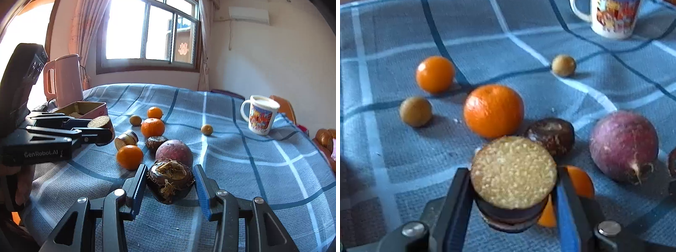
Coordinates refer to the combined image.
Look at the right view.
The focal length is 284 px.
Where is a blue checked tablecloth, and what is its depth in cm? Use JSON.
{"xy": [380, 64], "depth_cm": 30.7}
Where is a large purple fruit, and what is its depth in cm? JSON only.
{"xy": [624, 146], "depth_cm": 17.0}
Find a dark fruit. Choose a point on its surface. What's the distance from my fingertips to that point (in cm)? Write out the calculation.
Where the fingertips would meet: at (510, 177), depth ≈ 13.1 cm
Dark fruit: at (550, 137), depth ≈ 20.0 cm
Forward = object depth − fingertip depth = 20.0 − 13.1 = 6.9 cm
Right of the fingertips ≈ 2.9 cm
Down from the fingertips ≈ -1.1 cm
Distance = √(forward² + right² + down²) = √(6.9² + 2.9² + (-1.1)²) = 7.6 cm
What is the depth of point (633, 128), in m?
0.17
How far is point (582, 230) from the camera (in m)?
0.08
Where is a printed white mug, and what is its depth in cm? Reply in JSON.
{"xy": [614, 9], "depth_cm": 39.3}
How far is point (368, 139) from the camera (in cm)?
21.4
